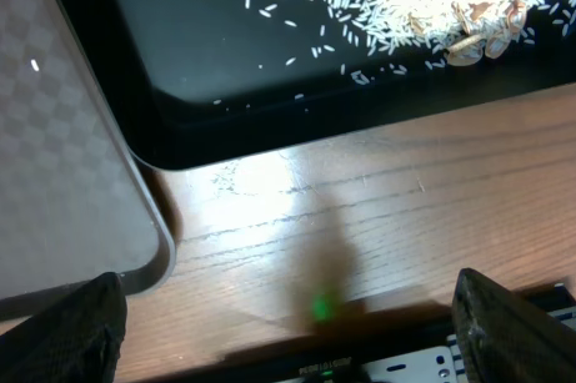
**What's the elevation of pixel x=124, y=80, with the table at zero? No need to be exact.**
16 millimeters

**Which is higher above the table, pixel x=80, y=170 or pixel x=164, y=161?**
pixel x=164, y=161

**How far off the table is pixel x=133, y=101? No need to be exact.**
18 millimeters

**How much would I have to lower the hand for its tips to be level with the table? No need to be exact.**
170 millimeters

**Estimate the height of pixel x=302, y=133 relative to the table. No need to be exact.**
34 millimeters

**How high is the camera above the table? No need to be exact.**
237 millimeters

